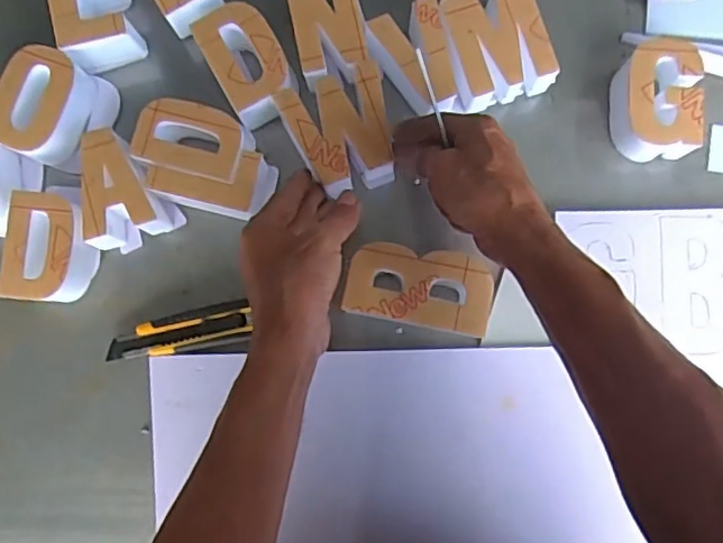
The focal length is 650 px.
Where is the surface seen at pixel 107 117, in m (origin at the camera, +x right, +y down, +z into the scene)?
(-0.218, -0.133, 0.556)

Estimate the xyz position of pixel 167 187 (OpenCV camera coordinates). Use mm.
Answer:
(-151, -65, 503)

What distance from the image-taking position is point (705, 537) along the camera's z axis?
0.299m

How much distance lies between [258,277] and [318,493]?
195 millimetres

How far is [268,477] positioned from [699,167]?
0.418 metres

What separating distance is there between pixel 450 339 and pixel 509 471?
111 mm

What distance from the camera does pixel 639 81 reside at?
498 mm

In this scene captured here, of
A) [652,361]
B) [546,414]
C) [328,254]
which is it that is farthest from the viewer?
[546,414]

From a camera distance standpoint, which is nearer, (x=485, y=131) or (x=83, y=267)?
(x=485, y=131)

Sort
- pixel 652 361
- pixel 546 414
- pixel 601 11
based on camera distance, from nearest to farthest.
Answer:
pixel 652 361 < pixel 546 414 < pixel 601 11

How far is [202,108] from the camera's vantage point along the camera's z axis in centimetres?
49.9

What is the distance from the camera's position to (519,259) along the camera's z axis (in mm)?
398

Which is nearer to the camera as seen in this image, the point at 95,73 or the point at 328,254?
the point at 328,254

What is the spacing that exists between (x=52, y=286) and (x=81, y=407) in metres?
0.103

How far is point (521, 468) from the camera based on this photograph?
0.502 m

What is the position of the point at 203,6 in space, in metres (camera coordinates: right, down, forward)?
(-0.126, -0.212, 0.516)

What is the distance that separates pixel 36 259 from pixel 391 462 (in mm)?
316

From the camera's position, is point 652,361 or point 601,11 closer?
point 652,361

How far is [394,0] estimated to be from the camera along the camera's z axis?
0.549 m

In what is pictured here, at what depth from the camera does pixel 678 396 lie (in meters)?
0.323

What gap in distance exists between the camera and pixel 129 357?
0.517 metres

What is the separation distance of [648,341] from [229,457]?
0.769 feet

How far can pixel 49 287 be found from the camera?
492 millimetres
